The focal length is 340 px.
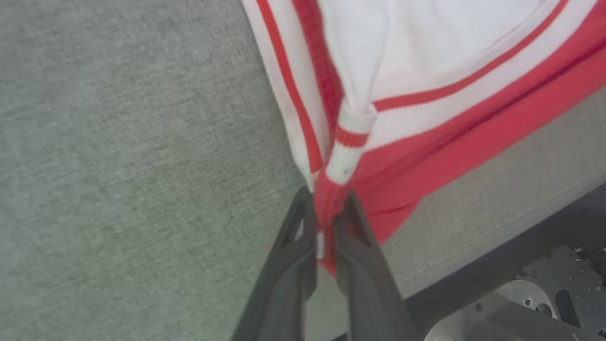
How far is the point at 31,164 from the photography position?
0.111m

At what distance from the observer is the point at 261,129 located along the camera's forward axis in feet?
0.384

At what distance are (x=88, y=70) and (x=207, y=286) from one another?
3.12 inches

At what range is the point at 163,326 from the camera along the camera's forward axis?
12.3 cm

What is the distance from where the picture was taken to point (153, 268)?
119mm

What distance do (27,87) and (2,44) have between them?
0.015m

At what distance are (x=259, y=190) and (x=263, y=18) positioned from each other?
0.188 ft

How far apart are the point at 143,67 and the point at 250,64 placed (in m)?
0.033

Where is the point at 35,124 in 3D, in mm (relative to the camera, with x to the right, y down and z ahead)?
(-81, -14, 110)

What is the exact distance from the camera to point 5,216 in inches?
4.41

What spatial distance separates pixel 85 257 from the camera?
0.384ft

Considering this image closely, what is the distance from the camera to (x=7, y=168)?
11.1cm

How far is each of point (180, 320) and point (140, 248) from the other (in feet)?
0.096

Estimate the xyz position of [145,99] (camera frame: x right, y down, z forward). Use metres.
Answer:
(-0.050, -0.023, 0.113)

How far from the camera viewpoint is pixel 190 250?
0.119m

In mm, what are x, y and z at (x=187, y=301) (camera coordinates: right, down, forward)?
(-40, 46, 122)

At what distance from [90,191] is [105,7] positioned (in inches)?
2.27

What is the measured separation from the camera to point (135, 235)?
117 mm
